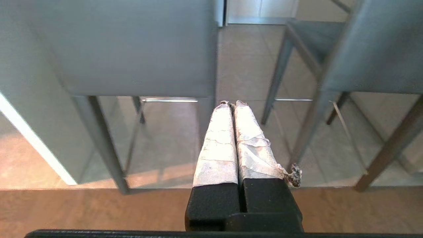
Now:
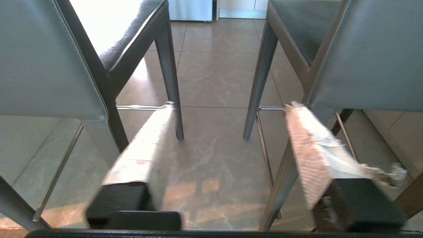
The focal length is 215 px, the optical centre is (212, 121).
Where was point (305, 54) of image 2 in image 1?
[317, 60]
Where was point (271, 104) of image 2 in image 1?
[280, 97]
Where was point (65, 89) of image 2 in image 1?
[201, 81]
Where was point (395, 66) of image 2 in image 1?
[366, 67]
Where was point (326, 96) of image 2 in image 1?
[330, 84]
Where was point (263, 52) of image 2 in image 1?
[281, 56]
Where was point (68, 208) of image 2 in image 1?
[136, 175]
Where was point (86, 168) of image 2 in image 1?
[141, 148]
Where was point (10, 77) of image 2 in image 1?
[177, 75]
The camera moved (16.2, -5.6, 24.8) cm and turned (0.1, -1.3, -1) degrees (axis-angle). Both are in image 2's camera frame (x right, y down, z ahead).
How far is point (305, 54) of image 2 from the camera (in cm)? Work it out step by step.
Same point in image 1: (317, 60)
Lens distortion: small
Without the rotation = (317, 60) rotated by (-0.1, 1.3, 1) degrees = (324, 62)
Shift in x = 324 - 305 = 19 px
Pixels from centre = 324 - 212 = 112 px
Depth = (focal length * move right - pixels from centre * move ahead) / shift = (215 * 16.2 - 112 * 24.8) / 19 = (3483 - 2777.6) / 19 = 705.4 / 19 = 37.1 cm
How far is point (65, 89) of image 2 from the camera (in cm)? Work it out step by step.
Same point in image 1: (201, 81)
Lens distortion: small
Without the rotation = (201, 81) rotated by (-0.1, 1.3, 1) degrees = (207, 81)
Shift in x = 207 - 65 = 142 px
Pixels from centre = 207 - 212 = -5 px
Depth = (focal length * move right - pixels from centre * move ahead) / shift = (215 * 16.2 - (-5) * 24.8) / 142 = (3483 - (-124)) / 142 = 3607 / 142 = 25.4 cm
